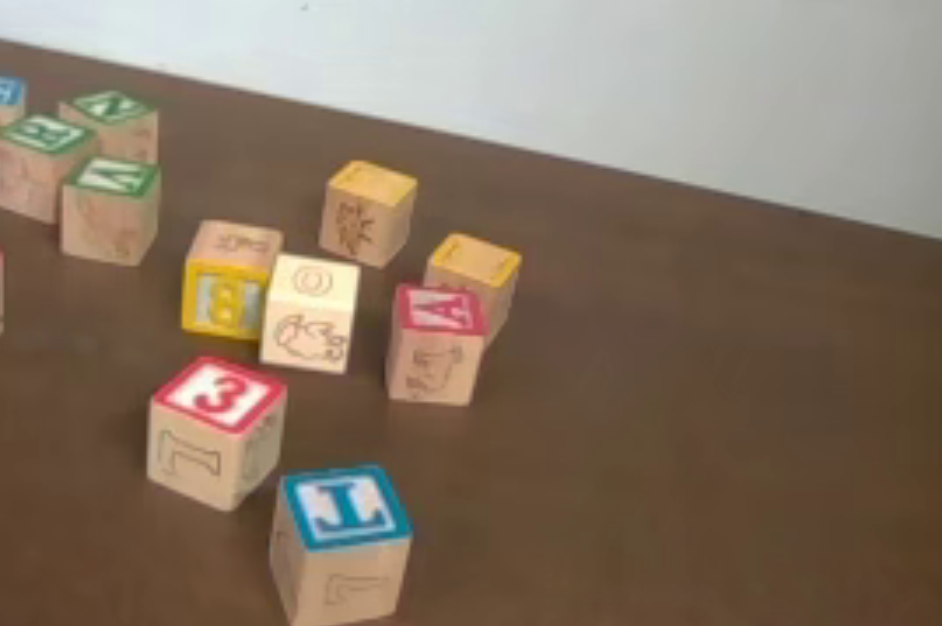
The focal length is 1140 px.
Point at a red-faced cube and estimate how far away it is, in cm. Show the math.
Pixel: (222, 407)
Opposite edges: (193, 496), (236, 367)
Size in pixels = √((236 − 193)² + (496 − 367)²) = 136 px
True size ≈ 4.0 cm
Distance from the camera = focal length × true size ÷ size in pixels = 1140 × 4.0 ÷ 136 = 33.5 cm
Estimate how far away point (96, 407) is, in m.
0.37
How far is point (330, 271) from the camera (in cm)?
40.9
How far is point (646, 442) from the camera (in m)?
0.42
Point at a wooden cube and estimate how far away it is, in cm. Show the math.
Pixel: (341, 515)
Opposite edges: (332, 473), (349, 619)
Size in pixels = √((349 − 332)² + (619 − 473)²) = 147 px
True size ≈ 4.0 cm
Distance from the camera = focal length × true size ÷ size in pixels = 1140 × 4.0 ÷ 147 = 31.0 cm
